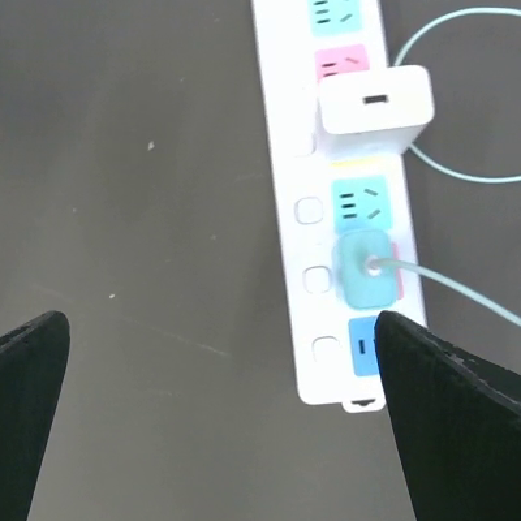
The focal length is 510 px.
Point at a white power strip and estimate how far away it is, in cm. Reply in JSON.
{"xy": [340, 198], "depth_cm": 30.9}
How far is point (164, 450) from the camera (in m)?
0.338
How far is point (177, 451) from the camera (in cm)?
33.7
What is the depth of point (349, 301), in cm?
26.2
